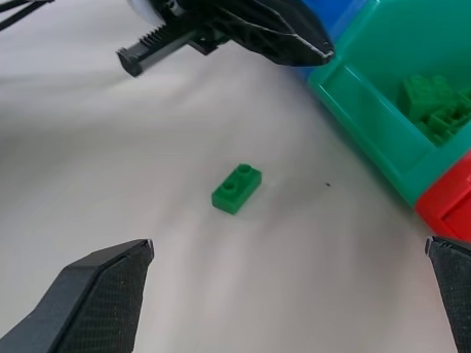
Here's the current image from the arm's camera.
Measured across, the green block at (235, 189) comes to 2 centimeters.
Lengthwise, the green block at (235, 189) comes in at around 3 centimeters.
